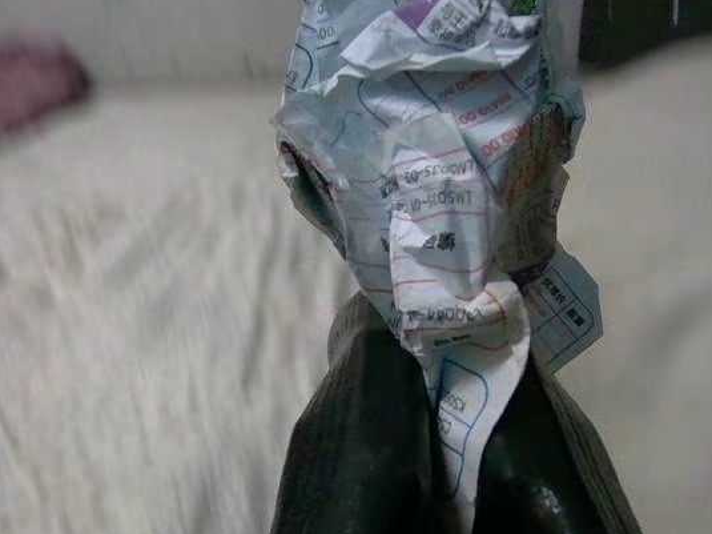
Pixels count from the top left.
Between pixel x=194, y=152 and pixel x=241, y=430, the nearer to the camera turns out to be pixel x=241, y=430.
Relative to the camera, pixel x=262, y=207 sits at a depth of 614 mm.
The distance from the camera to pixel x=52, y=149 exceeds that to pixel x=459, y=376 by 838 mm.
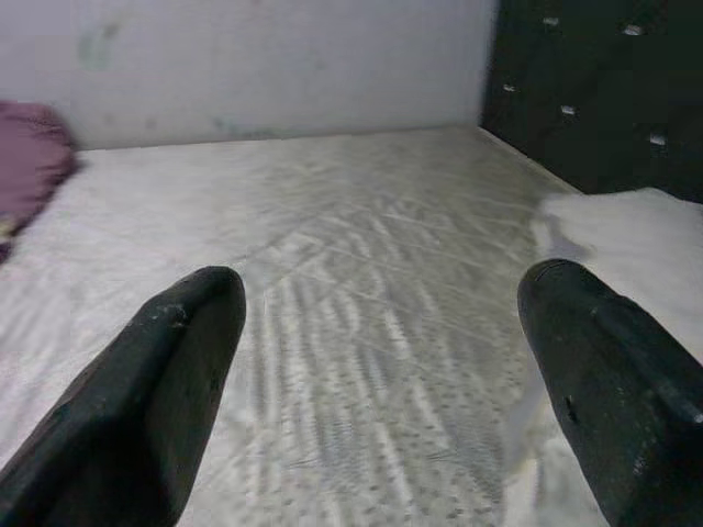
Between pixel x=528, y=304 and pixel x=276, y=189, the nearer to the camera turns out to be pixel x=528, y=304.
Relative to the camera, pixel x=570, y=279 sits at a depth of 86 mm.
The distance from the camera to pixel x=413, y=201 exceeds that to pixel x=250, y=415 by 444 mm.
